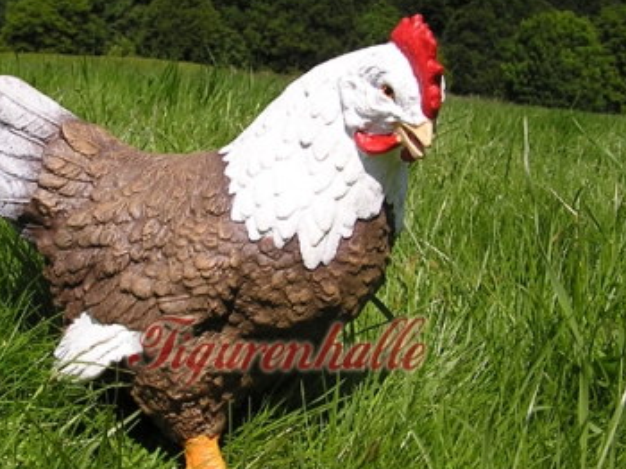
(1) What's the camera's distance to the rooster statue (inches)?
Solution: Approx. 36.5in.
